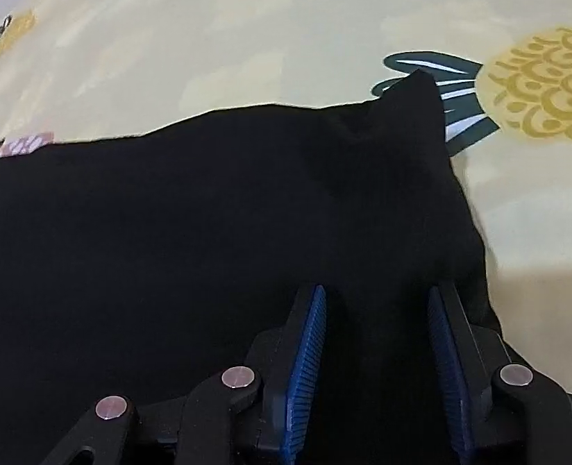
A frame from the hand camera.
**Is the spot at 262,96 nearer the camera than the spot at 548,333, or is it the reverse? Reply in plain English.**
The spot at 548,333 is nearer.

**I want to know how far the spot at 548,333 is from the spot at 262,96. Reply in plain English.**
Estimated: 21.2 cm.

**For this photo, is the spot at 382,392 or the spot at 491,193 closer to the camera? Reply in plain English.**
That would be the spot at 382,392.

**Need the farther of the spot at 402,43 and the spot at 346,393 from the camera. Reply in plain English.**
I think the spot at 402,43.

